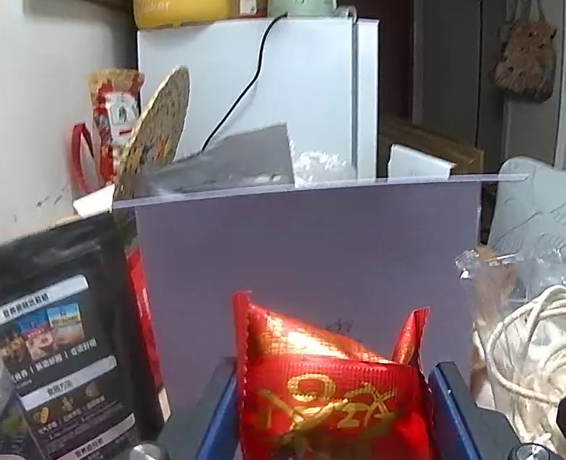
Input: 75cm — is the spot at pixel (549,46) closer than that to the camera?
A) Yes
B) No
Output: B) No
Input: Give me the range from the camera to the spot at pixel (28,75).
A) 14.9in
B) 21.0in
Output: B) 21.0in
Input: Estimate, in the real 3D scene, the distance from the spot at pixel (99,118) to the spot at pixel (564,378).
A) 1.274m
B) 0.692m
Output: B) 0.692m
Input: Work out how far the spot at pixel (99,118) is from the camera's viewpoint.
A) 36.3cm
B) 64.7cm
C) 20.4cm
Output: B) 64.7cm
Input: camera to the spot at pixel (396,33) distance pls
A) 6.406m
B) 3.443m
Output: B) 3.443m
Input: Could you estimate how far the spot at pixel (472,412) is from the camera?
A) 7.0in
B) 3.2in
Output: B) 3.2in
